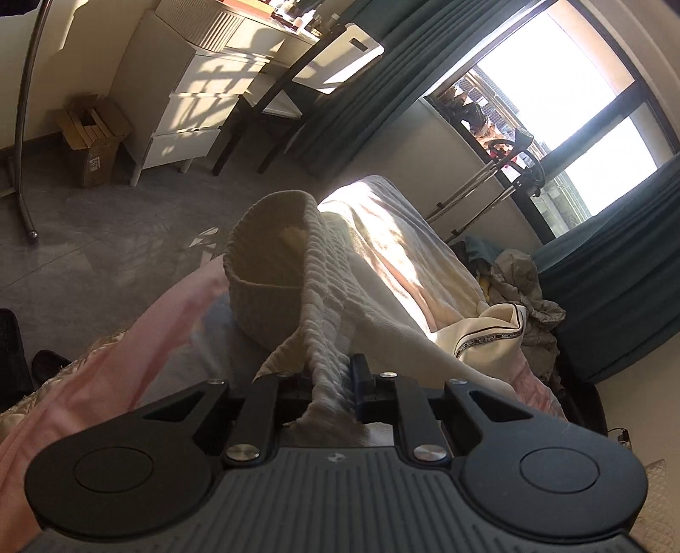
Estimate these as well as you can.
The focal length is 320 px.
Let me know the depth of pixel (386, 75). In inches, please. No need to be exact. 62 in.
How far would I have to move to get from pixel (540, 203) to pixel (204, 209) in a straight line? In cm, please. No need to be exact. 195 cm.
